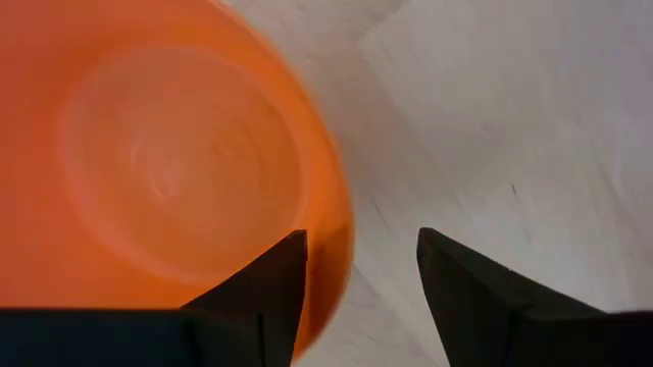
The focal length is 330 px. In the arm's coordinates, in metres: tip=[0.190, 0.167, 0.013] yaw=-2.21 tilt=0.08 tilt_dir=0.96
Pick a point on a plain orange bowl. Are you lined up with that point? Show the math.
Plain orange bowl: at (170, 166)
Spot straight below the gripper: (359, 220)
Gap right in the image ~ -0.072 m
Gap up in the image ~ 0.019 m
Image right, in the arm's axes = (cos(yaw), sin(yaw)) = (cos(-2.21), sin(-2.21)) = (-0.597, -0.803)
Image up, in the arm's axes = (-sin(yaw), cos(yaw)) = (0.803, -0.597)
Move = gap right * image right + gap up * image up = -0.072 * (-0.597, -0.803) + 0.019 * (0.803, -0.597) = (0.058, 0.046) m
Goal = tip + move = (0.190, 0.167) + (0.058, 0.046) = (0.248, 0.213) m
Distance to move = sqrt(0.058**2 + 0.046**2) = 0.074 m
Lined up (within 0.02 m)? 0.074 >= 0.02, so no
